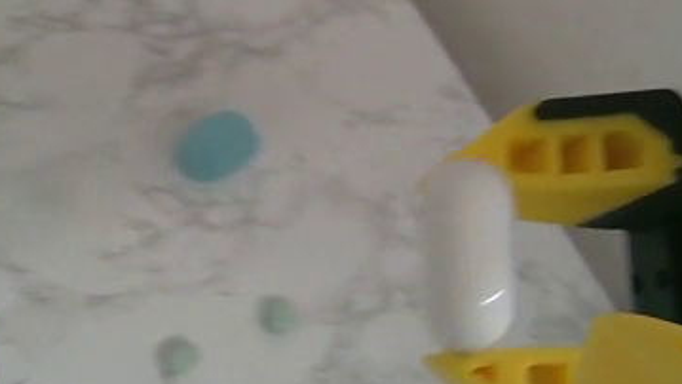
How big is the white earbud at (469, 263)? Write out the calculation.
Physical size ~ 4.2 cm
Opposite edges: (469, 162), (469, 348)
Size in pixels = 348 - 162 = 186 px
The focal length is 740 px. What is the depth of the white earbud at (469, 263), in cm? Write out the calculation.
Depth = focal length * physical size / size in pixels = 740 * 4.2 / 186 = 16.7 cm
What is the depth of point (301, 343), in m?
0.479
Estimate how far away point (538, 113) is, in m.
0.200
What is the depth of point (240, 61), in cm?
58.6
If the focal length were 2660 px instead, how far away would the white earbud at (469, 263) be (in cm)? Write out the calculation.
Depth = focal length * physical size / size in pixels = 2660 * 4.2 / 186 = 60.1 cm
